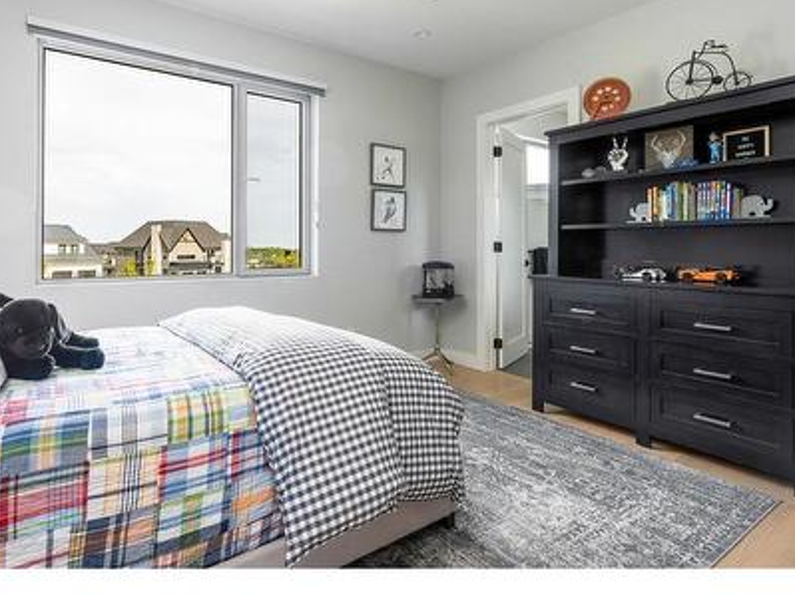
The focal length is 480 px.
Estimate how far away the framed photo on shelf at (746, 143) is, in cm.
240.8
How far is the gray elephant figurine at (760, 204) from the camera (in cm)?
248.4
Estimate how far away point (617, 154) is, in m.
2.877
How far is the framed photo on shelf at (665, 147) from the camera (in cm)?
269.5
